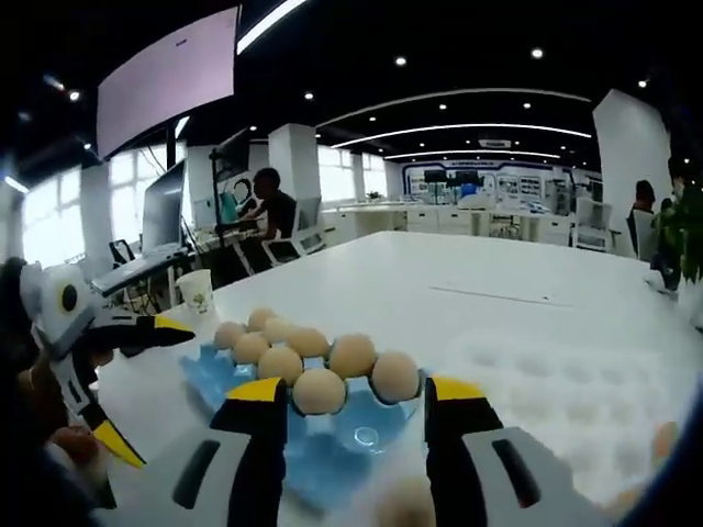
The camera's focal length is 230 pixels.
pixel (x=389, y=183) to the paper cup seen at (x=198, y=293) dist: 6.0 m.
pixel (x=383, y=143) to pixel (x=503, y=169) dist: 3.4 m.
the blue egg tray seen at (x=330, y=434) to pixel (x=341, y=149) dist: 6.4 m.
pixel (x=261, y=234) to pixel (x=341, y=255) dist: 1.5 m.
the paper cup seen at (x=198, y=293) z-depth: 0.3 m.
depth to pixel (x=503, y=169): 4.9 m.
